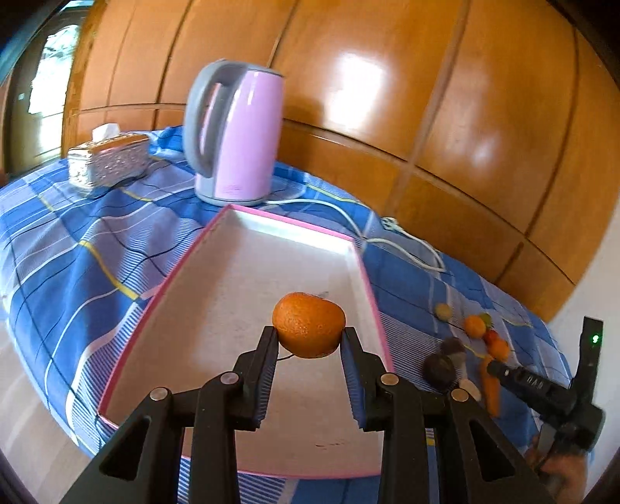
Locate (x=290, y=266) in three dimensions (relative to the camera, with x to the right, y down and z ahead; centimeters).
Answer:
(-2.0, -0.3, 28.5)

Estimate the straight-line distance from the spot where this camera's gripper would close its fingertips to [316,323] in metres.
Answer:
0.023

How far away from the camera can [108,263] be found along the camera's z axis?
189 mm

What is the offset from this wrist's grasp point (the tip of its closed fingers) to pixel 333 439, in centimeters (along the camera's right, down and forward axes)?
(1.8, 8.4, 0.5)

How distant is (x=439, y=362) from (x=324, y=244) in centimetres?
21.3

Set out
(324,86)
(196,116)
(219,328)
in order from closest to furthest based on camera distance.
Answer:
(219,328)
(196,116)
(324,86)

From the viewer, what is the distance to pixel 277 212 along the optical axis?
394 millimetres

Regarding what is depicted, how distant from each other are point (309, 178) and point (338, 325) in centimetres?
46.5

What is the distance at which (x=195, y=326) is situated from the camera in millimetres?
176

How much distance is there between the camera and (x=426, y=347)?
0.252m

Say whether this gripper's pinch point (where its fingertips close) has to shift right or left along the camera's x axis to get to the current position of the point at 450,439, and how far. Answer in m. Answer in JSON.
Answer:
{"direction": "right", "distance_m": 0.043}

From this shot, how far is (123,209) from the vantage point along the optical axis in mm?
287

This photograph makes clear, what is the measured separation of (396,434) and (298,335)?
0.220 ft

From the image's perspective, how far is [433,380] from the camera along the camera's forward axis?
0.640 ft

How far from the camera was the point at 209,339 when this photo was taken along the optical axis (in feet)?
0.563

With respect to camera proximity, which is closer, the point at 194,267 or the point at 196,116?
the point at 194,267

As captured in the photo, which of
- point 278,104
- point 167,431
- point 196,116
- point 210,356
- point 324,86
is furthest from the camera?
point 324,86

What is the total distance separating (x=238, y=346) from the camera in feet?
0.581

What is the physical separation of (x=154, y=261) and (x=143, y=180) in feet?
1.000

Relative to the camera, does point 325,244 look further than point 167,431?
Yes

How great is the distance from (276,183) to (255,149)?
0.599ft

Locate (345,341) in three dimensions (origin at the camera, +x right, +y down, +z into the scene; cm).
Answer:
(1.7, 3.3, 10.5)

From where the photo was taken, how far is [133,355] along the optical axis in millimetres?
124

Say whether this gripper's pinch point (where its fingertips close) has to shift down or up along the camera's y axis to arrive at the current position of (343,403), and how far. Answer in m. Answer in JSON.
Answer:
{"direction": "down", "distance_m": 0.068}

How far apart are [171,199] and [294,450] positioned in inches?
15.50

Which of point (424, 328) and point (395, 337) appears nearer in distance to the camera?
point (395, 337)

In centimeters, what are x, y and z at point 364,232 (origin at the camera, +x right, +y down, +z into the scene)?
(11.2, -7.6, 46.3)
